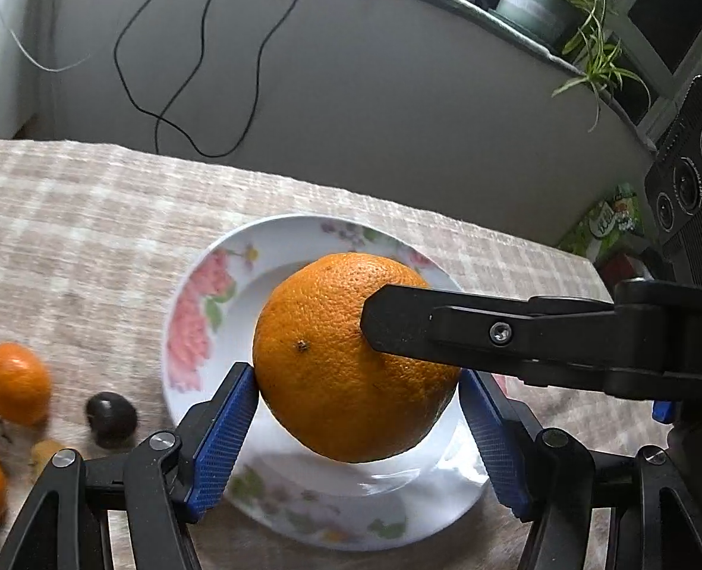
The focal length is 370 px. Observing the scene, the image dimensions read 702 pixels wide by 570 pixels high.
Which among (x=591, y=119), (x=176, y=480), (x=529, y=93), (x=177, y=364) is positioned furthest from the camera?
(x=591, y=119)

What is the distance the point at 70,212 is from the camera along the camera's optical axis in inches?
7.16

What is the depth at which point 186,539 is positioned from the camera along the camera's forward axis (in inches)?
1.95

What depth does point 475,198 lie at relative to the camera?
699 mm

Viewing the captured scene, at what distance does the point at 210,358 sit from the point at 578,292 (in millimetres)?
389

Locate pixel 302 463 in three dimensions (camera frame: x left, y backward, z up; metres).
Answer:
(0.022, -0.146, -0.078)

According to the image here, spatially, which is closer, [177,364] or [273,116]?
[177,364]

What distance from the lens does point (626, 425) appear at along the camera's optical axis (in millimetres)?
256

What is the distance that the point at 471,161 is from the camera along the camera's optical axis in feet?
2.037

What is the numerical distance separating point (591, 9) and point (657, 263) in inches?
31.77

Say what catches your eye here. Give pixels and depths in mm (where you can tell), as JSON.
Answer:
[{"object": "potted plant", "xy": [551, 1], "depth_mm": 405}, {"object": "checked cloth", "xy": [40, 233]}, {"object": "white floral plate", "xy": [200, 316], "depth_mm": 156}]

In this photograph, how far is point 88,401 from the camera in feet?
0.390

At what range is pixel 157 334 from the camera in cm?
16.7

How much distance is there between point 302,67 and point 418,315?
0.479 metres

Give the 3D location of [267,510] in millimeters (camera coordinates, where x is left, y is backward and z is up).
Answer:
(30, -112, -82)

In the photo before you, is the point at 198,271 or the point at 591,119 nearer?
the point at 198,271

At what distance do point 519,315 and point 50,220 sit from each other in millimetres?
253

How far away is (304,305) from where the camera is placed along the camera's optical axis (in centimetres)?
10.8
